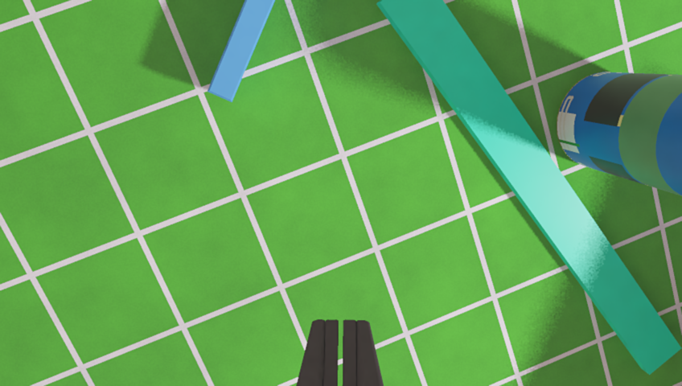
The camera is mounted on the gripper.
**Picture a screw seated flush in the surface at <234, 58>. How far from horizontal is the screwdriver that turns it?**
90°

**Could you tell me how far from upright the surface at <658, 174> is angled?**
0°

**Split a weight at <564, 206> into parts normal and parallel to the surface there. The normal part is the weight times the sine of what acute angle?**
90°

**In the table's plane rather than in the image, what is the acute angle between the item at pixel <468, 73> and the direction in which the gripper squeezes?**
50°

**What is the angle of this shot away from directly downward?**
17°

